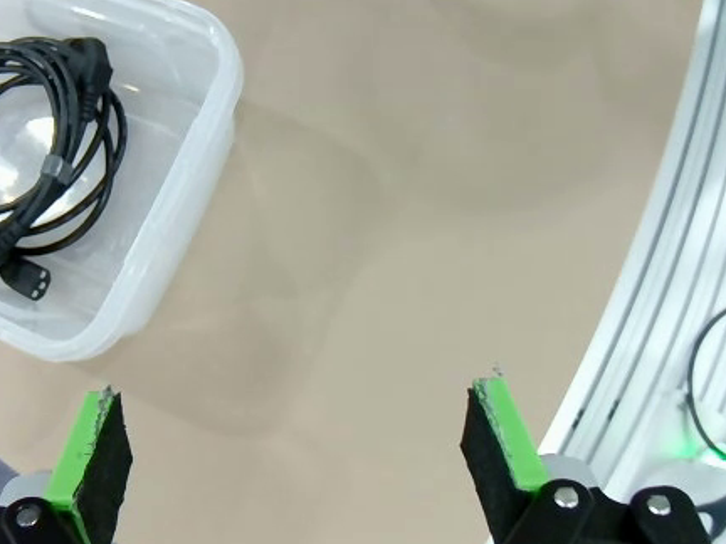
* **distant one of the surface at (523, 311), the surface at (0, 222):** the surface at (523, 311)
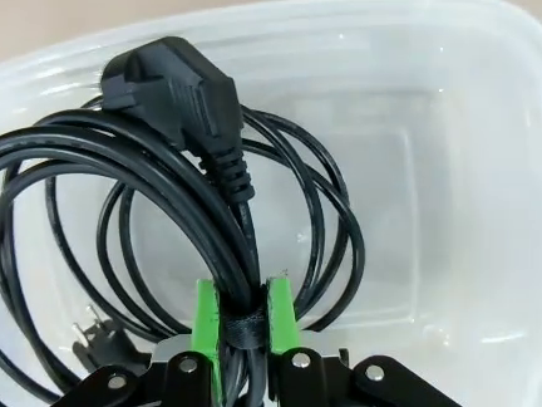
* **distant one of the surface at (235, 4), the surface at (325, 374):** the surface at (235, 4)
